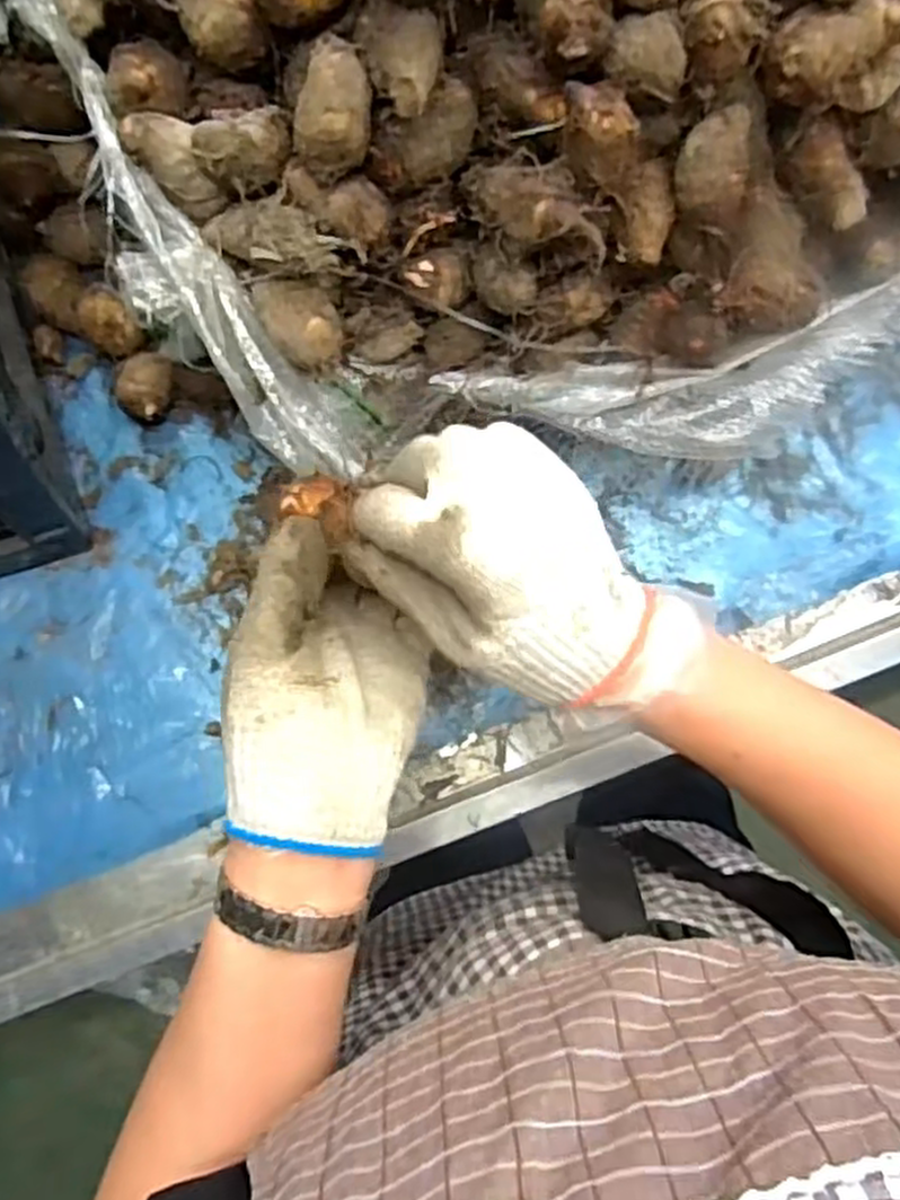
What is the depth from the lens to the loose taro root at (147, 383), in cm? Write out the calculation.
Edge pixels: (143, 352), (143, 422)
True size parallel to the image plane ≈ 4.5 cm
Size in pixels = 422 - 352 = 70 px
Focal length ≈ 870 px
Depth = focal length × true size / size in pixels = 870 × 4.5 / 70 = 55.9 cm
